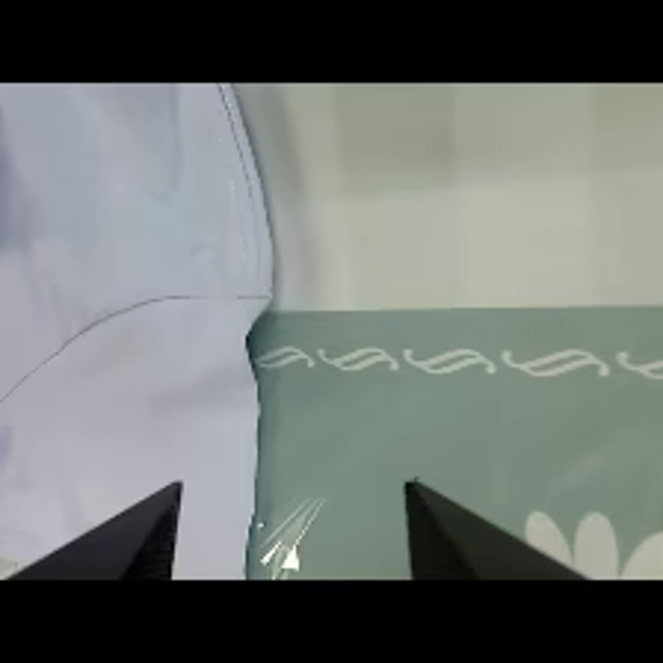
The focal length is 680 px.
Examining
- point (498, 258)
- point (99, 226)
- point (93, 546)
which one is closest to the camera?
point (93, 546)

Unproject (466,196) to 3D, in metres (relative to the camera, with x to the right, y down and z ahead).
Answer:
(0.058, -0.056, 0.219)

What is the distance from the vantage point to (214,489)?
1.040 feet

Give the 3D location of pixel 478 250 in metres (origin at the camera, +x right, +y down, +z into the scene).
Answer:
(0.063, -0.039, 0.223)

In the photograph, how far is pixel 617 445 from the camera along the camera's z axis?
222 mm

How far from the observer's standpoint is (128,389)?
1.058ft

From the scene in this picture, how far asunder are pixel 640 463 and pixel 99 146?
0.776 feet

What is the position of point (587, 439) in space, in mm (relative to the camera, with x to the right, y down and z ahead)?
(100, 23, 226)

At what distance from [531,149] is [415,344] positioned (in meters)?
0.07

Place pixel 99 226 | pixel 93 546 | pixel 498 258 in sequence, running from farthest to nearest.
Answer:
pixel 99 226 > pixel 498 258 > pixel 93 546

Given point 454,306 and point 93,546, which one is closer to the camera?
point 93,546

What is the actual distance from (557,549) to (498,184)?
0.427 feet

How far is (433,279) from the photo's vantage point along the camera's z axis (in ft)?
0.77

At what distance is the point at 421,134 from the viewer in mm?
220

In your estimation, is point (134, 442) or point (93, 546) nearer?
point (93, 546)

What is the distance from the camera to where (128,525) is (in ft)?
0.52

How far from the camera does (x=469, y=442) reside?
0.25 m

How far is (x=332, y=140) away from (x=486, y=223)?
0.06 m

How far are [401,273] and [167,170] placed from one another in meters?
0.10

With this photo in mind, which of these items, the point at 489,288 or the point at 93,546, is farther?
the point at 489,288

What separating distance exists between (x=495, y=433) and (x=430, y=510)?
0.08m

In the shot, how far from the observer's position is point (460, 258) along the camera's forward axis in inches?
8.94

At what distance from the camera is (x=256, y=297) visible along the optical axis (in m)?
0.27
